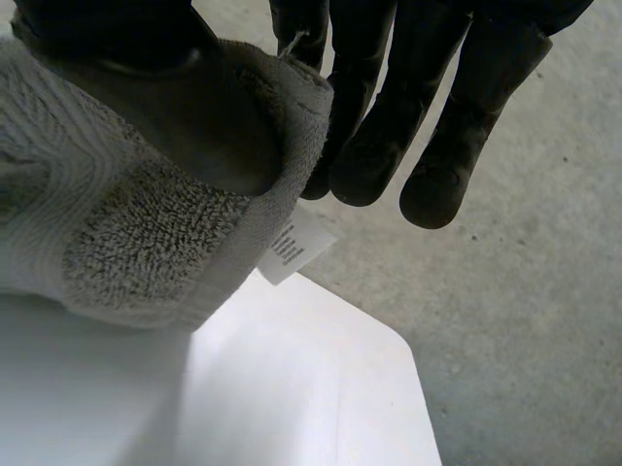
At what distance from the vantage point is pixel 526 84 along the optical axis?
1.882 ft

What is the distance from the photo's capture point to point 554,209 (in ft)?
1.993

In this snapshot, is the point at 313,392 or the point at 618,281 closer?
the point at 313,392

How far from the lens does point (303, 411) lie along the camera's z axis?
367 millimetres

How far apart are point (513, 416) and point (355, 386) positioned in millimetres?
430

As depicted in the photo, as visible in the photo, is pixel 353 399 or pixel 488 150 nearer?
pixel 353 399

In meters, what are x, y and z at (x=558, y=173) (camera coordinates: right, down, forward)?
(0.393, -0.089, 0.595)

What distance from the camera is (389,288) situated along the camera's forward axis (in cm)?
67.0

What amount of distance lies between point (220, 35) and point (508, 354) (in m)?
0.731

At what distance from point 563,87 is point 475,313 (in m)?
0.380

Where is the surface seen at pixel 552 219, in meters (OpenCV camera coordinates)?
(0.394, -0.016, 0.611)

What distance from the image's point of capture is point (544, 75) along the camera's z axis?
22.33 inches

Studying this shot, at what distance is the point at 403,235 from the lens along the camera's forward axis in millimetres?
647

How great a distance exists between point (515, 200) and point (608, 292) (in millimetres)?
222

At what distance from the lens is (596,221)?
60.3 cm

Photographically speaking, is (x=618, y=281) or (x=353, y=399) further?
(x=618, y=281)

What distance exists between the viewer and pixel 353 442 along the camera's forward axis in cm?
36.4

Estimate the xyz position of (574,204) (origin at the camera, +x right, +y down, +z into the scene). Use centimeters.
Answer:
(42.4, -4.0, 60.2)

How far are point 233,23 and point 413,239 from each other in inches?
18.00

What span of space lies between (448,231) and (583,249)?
0.710ft

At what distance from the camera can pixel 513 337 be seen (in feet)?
2.167
